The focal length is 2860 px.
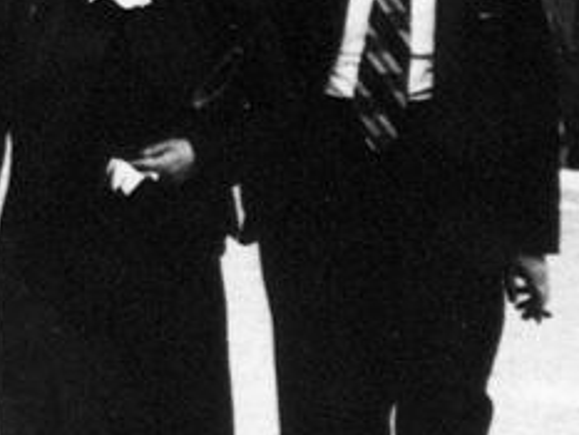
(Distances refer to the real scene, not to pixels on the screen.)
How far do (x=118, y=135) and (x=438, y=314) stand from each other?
76 cm

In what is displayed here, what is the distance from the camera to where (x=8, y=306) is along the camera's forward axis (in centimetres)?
548

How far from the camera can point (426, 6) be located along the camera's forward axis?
566 centimetres

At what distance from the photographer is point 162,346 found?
5.44m

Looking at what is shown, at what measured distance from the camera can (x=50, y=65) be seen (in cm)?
539

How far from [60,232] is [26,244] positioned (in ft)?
0.25

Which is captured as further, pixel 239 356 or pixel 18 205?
pixel 239 356

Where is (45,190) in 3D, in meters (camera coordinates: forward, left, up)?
(5.41, 0.46, 0.05)

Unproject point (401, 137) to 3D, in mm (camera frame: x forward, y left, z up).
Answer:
(5609, -218, 155)

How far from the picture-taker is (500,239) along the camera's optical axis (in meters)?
5.65

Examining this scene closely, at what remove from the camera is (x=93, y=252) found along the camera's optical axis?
5.39m

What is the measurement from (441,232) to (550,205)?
9.1 inches

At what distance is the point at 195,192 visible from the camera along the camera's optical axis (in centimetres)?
543

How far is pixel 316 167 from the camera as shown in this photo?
5.69 m

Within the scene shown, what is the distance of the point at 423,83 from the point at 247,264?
7.70 meters

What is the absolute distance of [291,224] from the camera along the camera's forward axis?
5.75 metres

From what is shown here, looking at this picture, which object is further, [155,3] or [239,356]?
[239,356]

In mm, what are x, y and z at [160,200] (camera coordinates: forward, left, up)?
(5390, 243, 33)

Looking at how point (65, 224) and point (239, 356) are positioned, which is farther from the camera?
point (239, 356)

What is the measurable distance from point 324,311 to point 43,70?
31.7 inches

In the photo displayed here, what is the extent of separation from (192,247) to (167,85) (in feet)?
1.03
